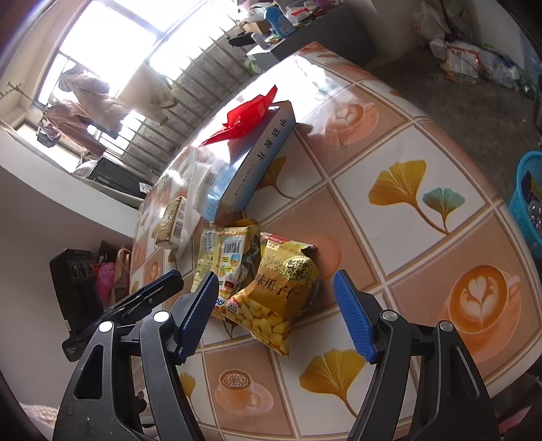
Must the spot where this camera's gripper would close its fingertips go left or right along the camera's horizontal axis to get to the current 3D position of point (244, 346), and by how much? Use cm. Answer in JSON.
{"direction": "left", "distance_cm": 3.0}

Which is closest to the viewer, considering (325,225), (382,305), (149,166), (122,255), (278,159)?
(382,305)

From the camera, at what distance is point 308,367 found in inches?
4.89

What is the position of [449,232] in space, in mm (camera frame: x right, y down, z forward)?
(111, 5, 100)

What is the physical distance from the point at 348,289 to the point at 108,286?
59.86 inches

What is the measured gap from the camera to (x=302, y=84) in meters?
0.26

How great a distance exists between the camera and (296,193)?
7.59 inches

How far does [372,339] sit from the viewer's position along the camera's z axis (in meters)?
0.06

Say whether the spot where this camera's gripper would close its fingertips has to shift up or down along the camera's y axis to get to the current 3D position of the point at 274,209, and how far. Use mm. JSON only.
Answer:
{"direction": "up", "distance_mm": 50}

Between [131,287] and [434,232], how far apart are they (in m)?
0.54

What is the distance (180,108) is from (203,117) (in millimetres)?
301

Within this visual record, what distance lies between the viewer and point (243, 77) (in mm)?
1837

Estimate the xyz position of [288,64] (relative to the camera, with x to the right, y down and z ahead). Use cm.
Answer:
(2.4, -31.4, 32.4)

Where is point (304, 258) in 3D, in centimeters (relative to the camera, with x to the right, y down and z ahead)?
(1.9, 2.3, 13.8)

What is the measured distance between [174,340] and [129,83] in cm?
246.3

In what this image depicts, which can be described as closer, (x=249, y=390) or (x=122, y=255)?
(x=249, y=390)

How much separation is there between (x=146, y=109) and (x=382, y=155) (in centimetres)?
237.7

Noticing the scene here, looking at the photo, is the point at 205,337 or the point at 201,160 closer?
the point at 205,337

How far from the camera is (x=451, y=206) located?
0.10m

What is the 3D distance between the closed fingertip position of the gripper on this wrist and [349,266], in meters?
0.05

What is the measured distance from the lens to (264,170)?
0.23 meters

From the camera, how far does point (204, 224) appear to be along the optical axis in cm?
27.1

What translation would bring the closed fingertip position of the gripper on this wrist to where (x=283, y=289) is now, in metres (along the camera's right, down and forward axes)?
(0.003, 0.006, 0.001)

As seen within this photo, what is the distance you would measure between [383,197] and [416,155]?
4.6 centimetres

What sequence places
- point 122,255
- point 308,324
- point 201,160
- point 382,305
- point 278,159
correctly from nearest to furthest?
point 382,305 < point 308,324 < point 278,159 < point 201,160 < point 122,255

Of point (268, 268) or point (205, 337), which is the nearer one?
point (268, 268)

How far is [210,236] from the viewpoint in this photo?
8.76 inches
